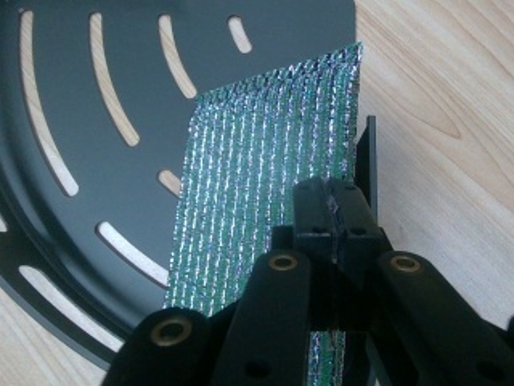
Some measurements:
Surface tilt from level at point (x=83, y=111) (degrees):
0
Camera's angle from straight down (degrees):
12
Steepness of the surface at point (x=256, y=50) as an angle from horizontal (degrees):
1
